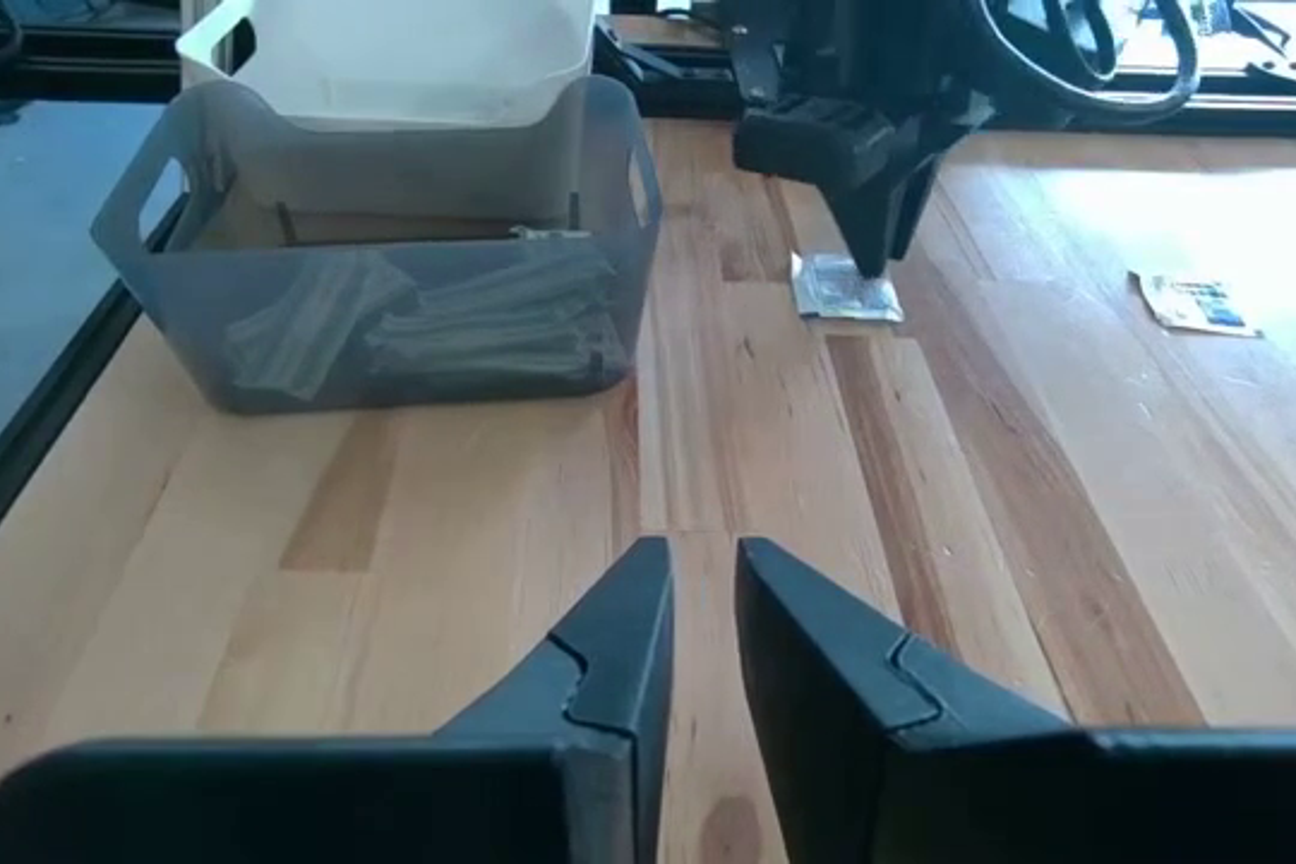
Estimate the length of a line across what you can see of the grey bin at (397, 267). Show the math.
Physical size ~ 18.8 cm
Edges: (102, 249), (656, 242)
Apparent size = sqrt((656 - 102)**2 + (249 - 242)**2) = 554 px
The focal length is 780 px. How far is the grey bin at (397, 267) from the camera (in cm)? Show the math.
Distance from the camera = focal length * physical size / apparent size = 780 * 18.8 / 554 = 26.5 cm
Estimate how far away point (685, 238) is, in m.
0.411
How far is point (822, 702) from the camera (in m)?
0.072
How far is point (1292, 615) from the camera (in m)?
0.267
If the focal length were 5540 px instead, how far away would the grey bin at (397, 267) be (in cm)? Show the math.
Distance from the camera = focal length * physical size / apparent size = 5540 * 18.8 / 554 = 188.0 cm
